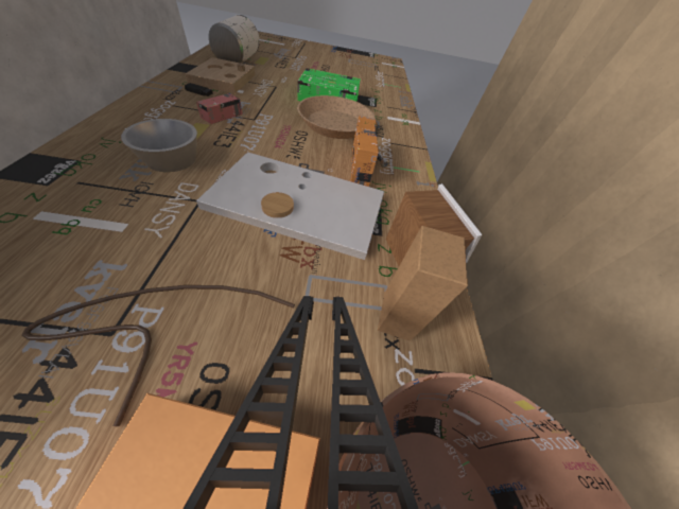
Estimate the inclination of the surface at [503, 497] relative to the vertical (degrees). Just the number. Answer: 36
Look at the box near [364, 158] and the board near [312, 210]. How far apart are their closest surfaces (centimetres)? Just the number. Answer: 0.7
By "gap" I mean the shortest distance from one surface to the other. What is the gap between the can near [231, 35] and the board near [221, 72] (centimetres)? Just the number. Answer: 1.4
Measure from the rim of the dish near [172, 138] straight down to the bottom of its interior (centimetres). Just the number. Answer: 2.9
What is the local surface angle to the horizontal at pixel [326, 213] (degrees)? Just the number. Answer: 0
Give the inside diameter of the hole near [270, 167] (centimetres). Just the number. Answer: 2.5
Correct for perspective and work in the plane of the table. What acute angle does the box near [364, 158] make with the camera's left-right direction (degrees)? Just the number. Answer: 87
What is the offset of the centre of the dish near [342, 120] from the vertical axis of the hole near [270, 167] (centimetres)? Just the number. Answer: 19.8
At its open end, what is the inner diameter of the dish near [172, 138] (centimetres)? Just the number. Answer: 7.1
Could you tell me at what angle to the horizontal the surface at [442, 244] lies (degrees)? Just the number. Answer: 0
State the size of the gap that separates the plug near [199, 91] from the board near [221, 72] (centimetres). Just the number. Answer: 1.4
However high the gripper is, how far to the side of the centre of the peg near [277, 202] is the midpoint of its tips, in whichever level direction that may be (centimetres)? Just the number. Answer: 15.1
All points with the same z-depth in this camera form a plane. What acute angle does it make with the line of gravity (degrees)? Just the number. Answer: 51
